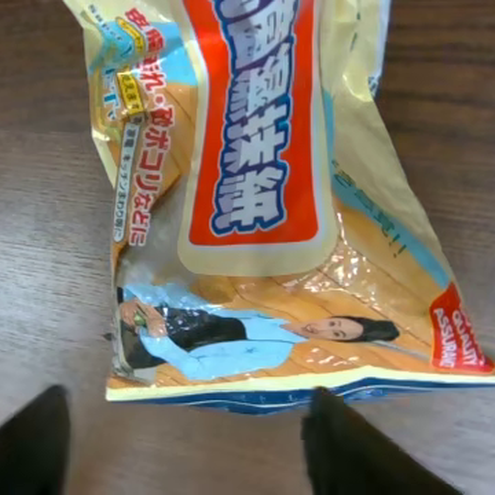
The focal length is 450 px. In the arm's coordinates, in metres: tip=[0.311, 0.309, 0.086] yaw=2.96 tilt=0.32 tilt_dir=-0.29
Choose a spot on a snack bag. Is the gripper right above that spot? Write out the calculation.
Snack bag: pixel (289, 296)
Spot straight below the gripper: (224, 329)
Offset right in the picture ≈ 0.017 m
Offset up in the picture ≈ 0.015 m
Picture right, in the arm's axes = (cos(yaw), sin(yaw)) = (cos(2.96), sin(2.96)) = (-0.984, 0.181)
Picture up, in the arm's axes = (-sin(yaw), cos(yaw)) = (-0.181, -0.984)
Move = offset right × picture right + offset up × picture up = 0.017 × (-0.984, 0.181) + 0.015 × (-0.181, -0.984) = (-0.019, -0.012) m
Goal = tip + move = (0.311, 0.309) + (-0.019, -0.012) = (0.292, 0.297) m
Length of the move = √((-0.019)² + (-0.012)²) = 0.022 m
Lined up (within 0.02 m)? 0.022 ≥ 0.02, so no
